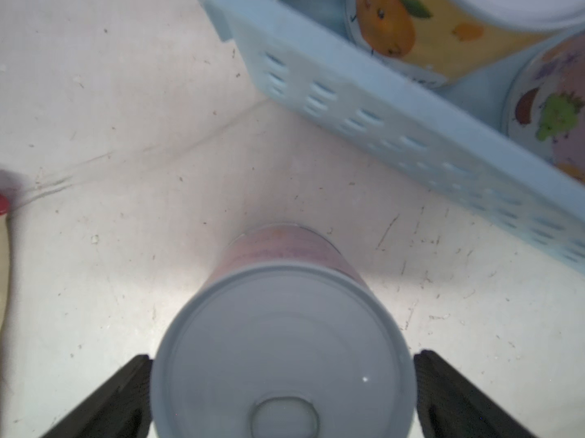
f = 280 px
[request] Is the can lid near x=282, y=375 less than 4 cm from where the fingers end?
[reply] Yes.
